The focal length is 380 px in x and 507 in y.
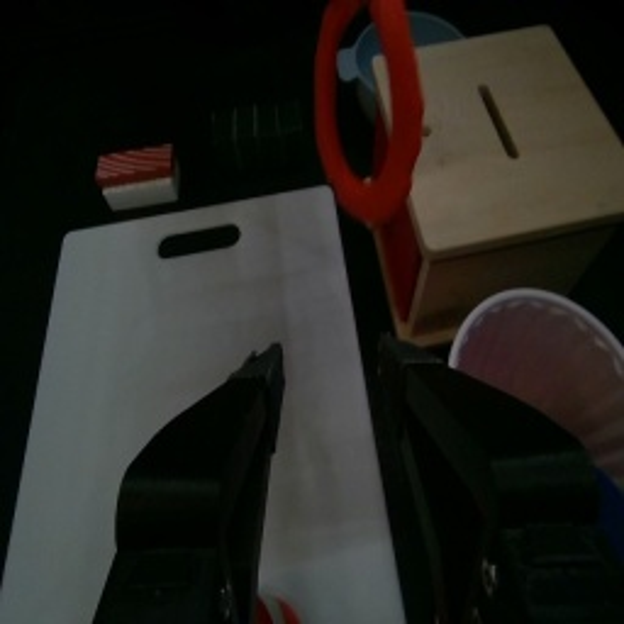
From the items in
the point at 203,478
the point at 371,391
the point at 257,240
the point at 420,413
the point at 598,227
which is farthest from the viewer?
the point at 257,240

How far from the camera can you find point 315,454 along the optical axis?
0.871 ft

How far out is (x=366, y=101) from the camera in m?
0.360

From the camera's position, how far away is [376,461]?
0.262 metres

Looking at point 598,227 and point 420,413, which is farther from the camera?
point 598,227

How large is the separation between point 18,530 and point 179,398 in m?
0.120

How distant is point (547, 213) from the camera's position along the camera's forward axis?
21.6cm

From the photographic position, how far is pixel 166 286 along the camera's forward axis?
0.325 meters

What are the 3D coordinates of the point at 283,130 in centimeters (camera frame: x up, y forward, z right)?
(12.5, 34.9, -2.4)

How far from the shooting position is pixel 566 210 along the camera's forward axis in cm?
21.6

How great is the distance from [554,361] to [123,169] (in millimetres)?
358

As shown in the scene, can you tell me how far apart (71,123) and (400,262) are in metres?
0.382

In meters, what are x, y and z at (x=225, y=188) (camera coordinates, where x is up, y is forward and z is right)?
(0.089, 0.367, -0.081)

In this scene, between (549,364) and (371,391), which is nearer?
(549,364)

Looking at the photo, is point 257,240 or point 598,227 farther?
point 257,240

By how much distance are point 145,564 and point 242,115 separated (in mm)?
338

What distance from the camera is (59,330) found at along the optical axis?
314mm

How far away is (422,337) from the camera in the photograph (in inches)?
11.36

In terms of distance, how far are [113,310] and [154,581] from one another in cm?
28.9

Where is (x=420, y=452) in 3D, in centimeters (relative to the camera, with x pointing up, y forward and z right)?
(-3.2, 11.6, 3.4)

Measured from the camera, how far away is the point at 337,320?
12.03 inches

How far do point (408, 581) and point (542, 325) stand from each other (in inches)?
5.51

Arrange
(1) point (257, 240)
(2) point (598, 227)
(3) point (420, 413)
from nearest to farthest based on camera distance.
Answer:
(3) point (420, 413) < (2) point (598, 227) < (1) point (257, 240)
